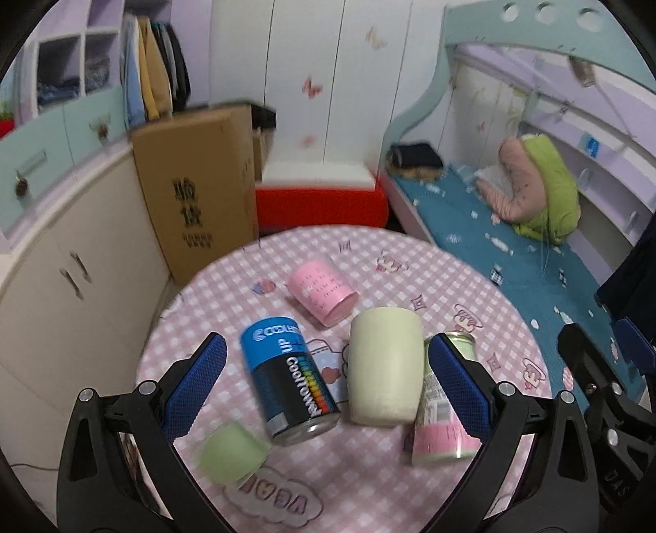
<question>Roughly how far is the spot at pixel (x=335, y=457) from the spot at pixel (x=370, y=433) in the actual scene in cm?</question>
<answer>4.3 cm.</answer>
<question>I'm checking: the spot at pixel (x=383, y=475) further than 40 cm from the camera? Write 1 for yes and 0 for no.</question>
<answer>0</answer>
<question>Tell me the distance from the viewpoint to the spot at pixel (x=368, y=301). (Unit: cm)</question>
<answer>33.8 cm.</answer>
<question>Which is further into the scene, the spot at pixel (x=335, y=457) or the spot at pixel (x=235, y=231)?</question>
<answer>The spot at pixel (x=235, y=231).</answer>
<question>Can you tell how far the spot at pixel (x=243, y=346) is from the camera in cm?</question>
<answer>22.4 cm.</answer>
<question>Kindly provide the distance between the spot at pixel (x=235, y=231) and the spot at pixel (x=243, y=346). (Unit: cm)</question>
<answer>87.0 cm.</answer>
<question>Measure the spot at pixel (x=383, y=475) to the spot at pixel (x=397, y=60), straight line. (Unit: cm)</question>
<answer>173.4 cm.</answer>
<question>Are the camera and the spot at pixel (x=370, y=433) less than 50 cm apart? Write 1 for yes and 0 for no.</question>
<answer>1</answer>
